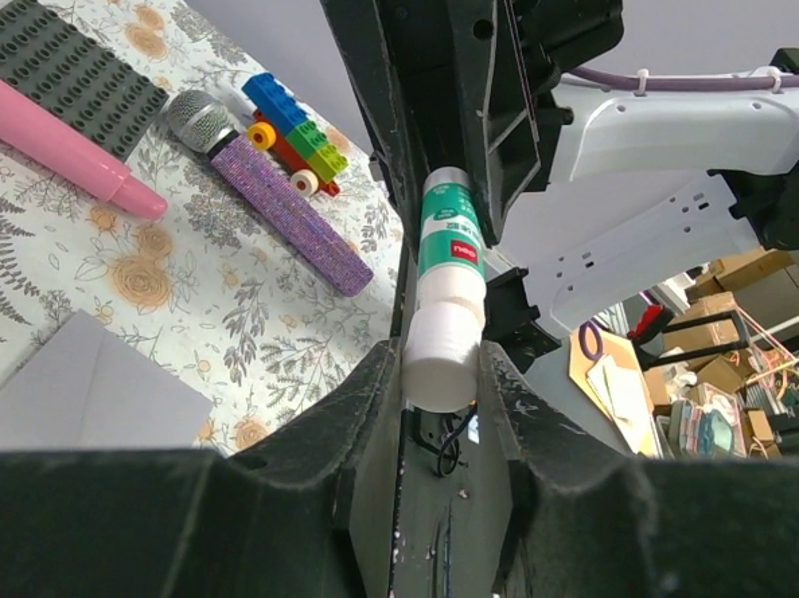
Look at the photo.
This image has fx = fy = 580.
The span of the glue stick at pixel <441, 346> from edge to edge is 1.8 cm.
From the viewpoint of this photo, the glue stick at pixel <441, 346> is 13.6 cm away.
